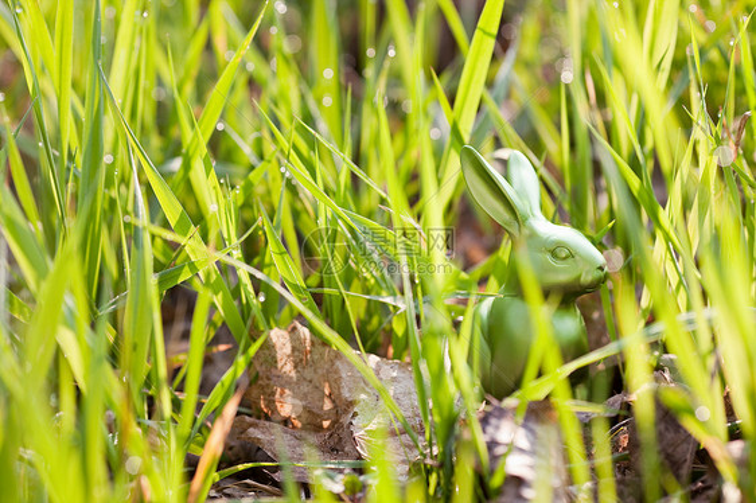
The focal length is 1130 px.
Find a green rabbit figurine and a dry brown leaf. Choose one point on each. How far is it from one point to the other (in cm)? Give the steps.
Green rabbit figurine: pixel (548, 266), depth ≈ 43.5 cm
Dry brown leaf: pixel (323, 402), depth ≈ 45.3 cm
Offset across the image ≈ 10.3 cm
Depth offset = 45.3 - 43.5 = 1.8 cm
Distance = √(offset across the image² + depth offset²) = √(10.3² + 1.8²) = 10.5 cm
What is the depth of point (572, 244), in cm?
43.6
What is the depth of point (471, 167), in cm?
45.0
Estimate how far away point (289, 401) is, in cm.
45.1
